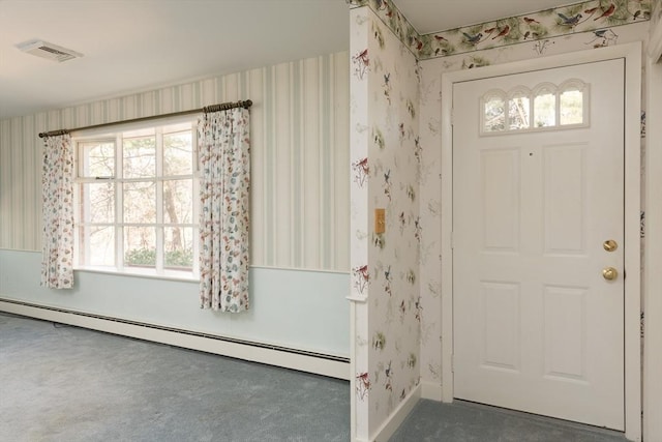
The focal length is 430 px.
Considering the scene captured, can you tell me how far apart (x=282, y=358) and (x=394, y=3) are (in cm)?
257

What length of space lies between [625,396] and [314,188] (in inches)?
89.6

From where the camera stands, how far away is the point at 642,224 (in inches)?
86.6

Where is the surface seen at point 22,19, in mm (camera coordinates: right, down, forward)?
(-1817, -1187, 2504)

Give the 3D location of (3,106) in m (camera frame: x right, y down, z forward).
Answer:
(-3.48, -1.22, 4.53)

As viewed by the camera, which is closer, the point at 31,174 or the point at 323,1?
the point at 323,1

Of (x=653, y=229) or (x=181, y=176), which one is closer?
(x=653, y=229)

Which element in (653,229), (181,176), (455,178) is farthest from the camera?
(181,176)

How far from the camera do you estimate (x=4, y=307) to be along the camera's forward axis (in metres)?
5.11

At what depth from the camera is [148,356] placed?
3.55m

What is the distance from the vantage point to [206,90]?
3.69 meters

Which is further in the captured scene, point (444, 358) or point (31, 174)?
point (31, 174)

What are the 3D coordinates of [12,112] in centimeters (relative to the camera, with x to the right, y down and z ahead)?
(-358, -122, 479)

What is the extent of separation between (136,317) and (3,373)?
112 cm

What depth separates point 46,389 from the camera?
289cm

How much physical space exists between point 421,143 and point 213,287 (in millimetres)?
2028

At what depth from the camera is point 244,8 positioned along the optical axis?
2402mm

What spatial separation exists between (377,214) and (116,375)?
93.7 inches

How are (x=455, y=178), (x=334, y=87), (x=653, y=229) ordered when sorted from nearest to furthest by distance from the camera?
(x=653, y=229) < (x=455, y=178) < (x=334, y=87)

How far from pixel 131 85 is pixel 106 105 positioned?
0.68 metres

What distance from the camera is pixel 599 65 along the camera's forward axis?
90.0 inches

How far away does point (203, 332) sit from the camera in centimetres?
370

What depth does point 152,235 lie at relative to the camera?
4172 millimetres
